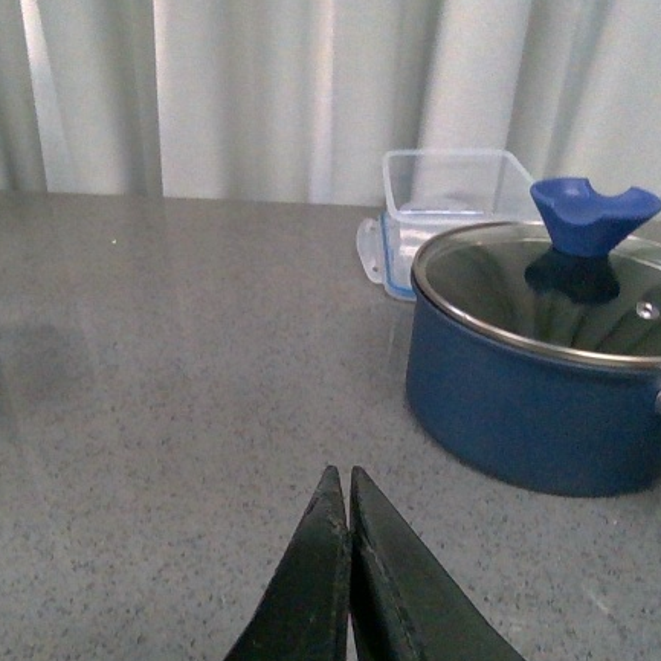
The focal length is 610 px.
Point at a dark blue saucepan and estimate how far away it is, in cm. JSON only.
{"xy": [516, 385], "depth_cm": 29.2}
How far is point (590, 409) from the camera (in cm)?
28.3
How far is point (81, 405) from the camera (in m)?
0.387
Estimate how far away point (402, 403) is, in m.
0.389
